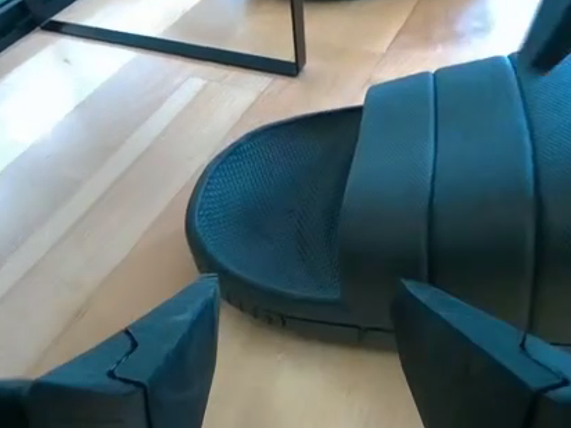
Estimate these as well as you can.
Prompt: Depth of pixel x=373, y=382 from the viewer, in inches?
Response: 5.5 in

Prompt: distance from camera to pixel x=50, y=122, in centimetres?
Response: 23.9 cm

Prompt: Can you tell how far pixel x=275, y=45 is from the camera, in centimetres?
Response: 27.6 cm

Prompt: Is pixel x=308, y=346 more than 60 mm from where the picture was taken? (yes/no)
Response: Yes

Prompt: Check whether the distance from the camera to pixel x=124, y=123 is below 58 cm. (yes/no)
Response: Yes

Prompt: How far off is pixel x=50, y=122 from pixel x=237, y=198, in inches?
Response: 5.7 in

